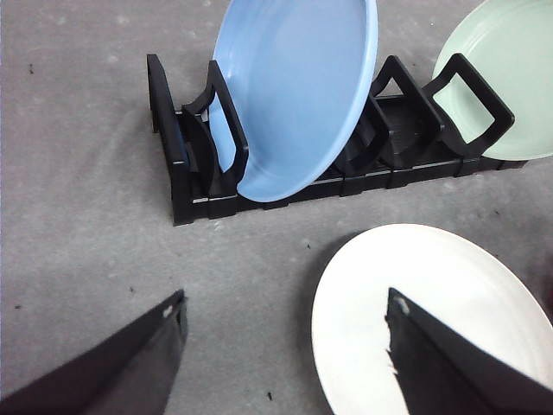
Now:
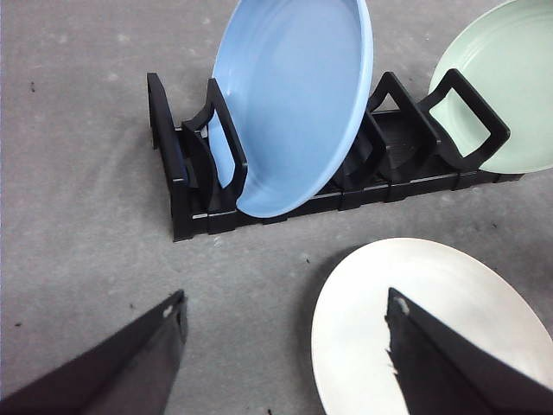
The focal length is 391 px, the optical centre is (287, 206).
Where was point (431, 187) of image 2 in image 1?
[433, 173]
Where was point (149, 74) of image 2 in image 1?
[149, 56]
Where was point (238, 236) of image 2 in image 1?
[238, 221]
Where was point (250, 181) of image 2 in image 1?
[251, 165]
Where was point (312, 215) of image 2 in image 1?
[313, 201]
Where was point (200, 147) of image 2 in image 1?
[200, 131]
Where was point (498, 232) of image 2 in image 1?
[500, 219]
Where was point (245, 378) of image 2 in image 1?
[245, 361]
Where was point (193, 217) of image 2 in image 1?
[194, 201]
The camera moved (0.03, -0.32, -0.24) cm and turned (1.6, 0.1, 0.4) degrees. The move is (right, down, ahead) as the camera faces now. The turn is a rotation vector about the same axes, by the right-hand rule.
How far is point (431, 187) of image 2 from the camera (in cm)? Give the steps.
In image 1: (433, 173)
Lens distortion: small
Corrected for the turn = (433, 173) rotated by (-1.6, -0.1, -0.4) degrees = (432, 183)
Disparity in y = 183 − 187 = -4 px, too small to triangulate
Estimated depth ≈ 42.1 cm
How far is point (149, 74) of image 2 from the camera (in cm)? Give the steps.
In image 1: (149, 56)
Lens distortion: small
Corrected for the turn = (149, 56) rotated by (-1.6, -0.1, -0.4) degrees = (149, 69)
Disparity in y = 69 − 74 = -5 px, too small to triangulate
Estimated depth ≈ 33.1 cm
